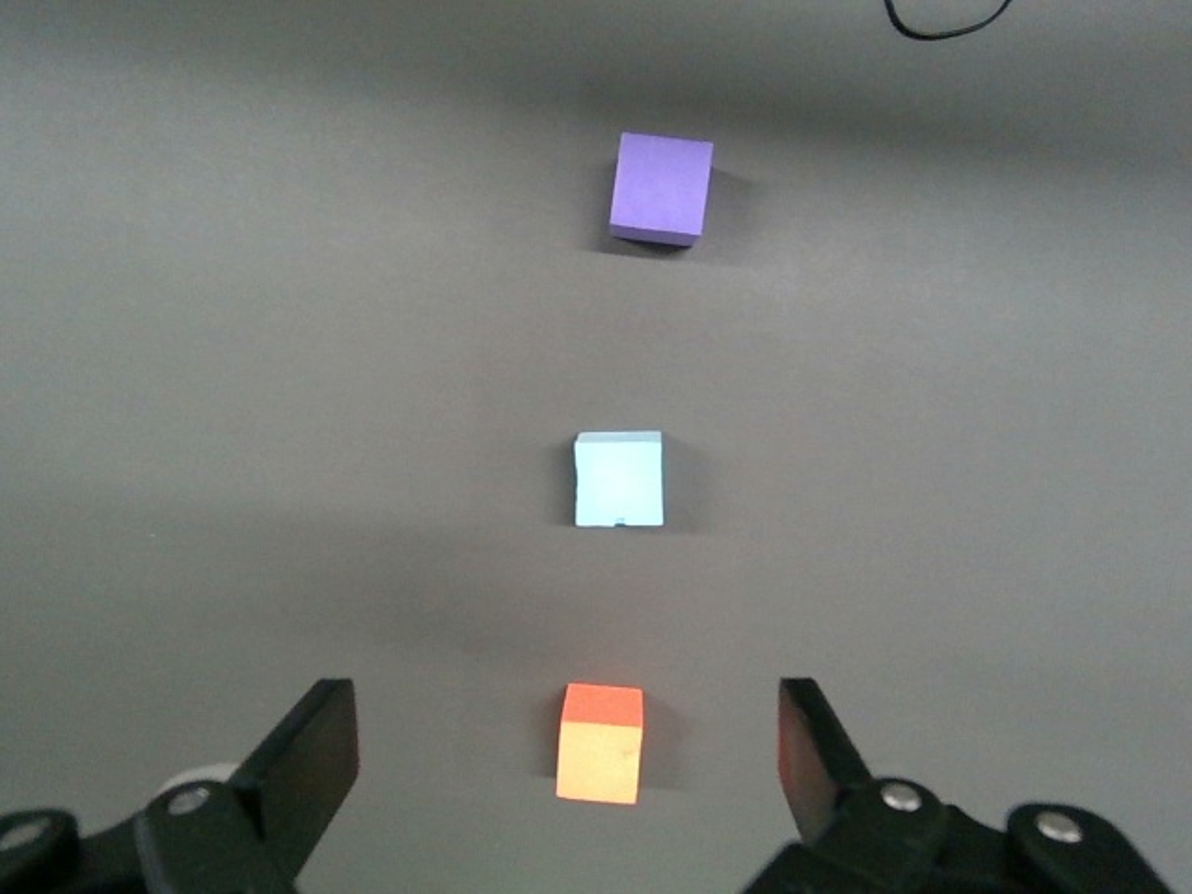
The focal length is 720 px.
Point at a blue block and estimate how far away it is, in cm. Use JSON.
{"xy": [619, 477], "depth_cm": 50.0}
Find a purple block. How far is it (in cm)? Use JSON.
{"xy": [662, 187], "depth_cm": 47.5}
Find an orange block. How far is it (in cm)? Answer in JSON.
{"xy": [600, 744], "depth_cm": 53.2}
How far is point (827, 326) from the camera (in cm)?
53.8
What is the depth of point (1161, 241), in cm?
51.9
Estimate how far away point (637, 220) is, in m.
0.478
